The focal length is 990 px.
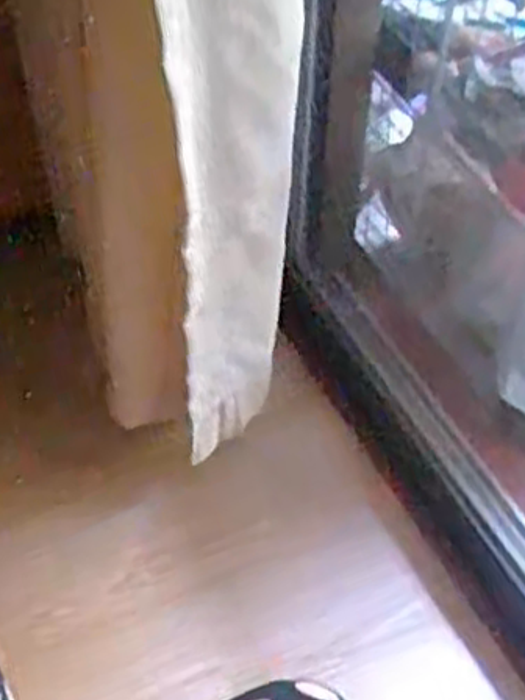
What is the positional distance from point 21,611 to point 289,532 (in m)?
0.311

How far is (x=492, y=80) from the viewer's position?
1.193m

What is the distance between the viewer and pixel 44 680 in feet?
3.346

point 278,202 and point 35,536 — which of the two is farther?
point 35,536

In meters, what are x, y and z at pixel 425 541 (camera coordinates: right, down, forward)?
(0.185, 0.217, 1.105)

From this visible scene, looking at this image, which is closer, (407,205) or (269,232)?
(269,232)

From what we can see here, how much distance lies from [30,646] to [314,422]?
0.409 meters

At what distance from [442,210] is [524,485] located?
377 millimetres

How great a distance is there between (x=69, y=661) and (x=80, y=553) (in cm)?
12.5

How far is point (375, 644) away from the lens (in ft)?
3.412

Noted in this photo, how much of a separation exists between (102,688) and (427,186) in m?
0.749

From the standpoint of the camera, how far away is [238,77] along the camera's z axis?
793 mm

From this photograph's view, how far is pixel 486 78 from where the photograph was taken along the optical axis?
1183mm

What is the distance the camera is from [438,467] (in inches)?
44.82

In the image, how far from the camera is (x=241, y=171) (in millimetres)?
869

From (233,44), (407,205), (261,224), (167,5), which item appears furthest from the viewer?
(407,205)

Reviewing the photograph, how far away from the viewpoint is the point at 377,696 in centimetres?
99.1

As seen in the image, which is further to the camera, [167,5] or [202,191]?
[202,191]

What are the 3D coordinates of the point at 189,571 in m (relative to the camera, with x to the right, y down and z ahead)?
(-0.082, 0.252, 1.110)

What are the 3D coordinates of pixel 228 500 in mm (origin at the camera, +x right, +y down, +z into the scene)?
(-39, 177, 1145)

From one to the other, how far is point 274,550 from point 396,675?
0.202m

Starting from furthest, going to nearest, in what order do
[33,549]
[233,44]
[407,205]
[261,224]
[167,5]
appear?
[407,205] > [33,549] > [261,224] > [233,44] > [167,5]

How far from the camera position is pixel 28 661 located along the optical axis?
1.030 m
